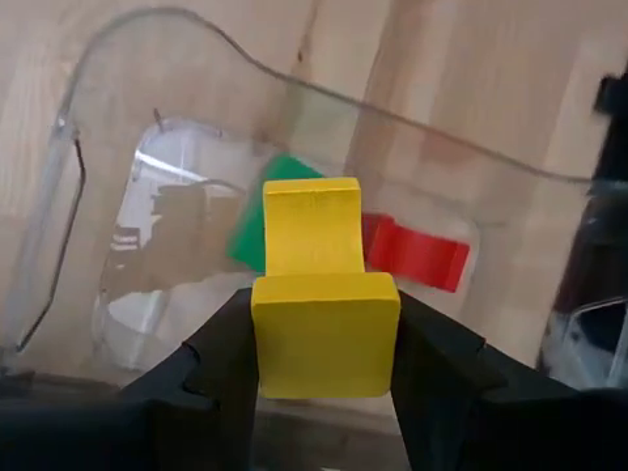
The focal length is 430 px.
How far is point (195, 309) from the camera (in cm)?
24.8
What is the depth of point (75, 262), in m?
0.230
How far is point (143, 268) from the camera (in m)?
0.239
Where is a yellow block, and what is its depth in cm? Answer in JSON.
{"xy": [322, 321], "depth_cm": 8.4}
